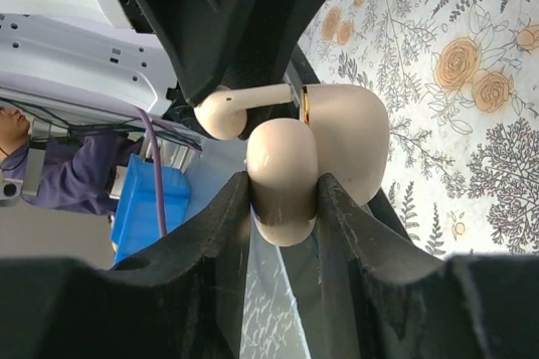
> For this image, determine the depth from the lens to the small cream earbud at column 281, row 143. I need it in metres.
approximately 0.128 metres
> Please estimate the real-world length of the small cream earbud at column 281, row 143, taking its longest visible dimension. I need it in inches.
approximately 1.6 inches
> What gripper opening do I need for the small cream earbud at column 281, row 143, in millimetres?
approximately 20 millimetres
